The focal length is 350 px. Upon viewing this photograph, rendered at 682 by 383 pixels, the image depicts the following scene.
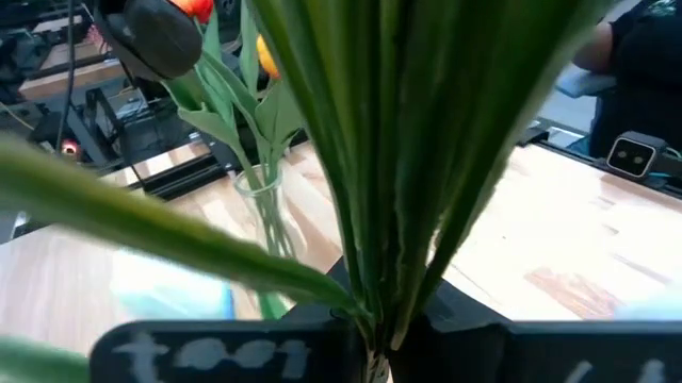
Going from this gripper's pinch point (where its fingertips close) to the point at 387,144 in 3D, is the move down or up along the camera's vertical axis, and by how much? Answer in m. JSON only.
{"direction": "up", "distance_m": 0.028}

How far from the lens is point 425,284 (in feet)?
0.233

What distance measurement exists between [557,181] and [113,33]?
50.9 centimetres

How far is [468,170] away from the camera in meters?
0.066

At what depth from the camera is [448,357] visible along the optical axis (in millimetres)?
50

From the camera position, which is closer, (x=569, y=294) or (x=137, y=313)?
(x=569, y=294)

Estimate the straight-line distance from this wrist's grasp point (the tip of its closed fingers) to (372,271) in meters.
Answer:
0.033

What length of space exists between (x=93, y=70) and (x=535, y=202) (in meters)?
1.672

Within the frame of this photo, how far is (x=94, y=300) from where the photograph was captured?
0.422 meters

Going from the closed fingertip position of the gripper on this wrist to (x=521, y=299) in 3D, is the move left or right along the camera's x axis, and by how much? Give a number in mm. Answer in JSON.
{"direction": "right", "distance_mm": 167}

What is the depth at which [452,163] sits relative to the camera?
64 mm

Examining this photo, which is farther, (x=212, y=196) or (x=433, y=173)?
(x=212, y=196)

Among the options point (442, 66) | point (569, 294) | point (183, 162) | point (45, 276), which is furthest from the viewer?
point (183, 162)

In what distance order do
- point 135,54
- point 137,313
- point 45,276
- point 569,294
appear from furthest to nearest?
point 45,276 > point 137,313 > point 569,294 > point 135,54

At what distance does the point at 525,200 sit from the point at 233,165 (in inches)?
17.94

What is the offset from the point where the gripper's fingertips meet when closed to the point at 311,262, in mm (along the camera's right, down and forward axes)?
(-49, 63, 312)

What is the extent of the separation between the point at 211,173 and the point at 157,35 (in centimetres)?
47.0

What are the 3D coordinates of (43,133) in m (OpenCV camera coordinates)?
(-1.662, -0.340, 1.890)

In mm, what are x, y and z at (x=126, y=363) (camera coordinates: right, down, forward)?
(-23, 18, 35)

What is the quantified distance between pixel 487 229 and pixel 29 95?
1733 mm

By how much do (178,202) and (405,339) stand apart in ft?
1.861

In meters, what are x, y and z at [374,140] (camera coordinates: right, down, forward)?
(0.006, -0.010, 0.062)

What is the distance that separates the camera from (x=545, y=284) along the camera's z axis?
1.148ft

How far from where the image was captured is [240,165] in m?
0.597

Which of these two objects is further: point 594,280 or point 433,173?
point 594,280

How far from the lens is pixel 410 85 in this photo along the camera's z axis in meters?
0.058

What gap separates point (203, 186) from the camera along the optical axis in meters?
0.590
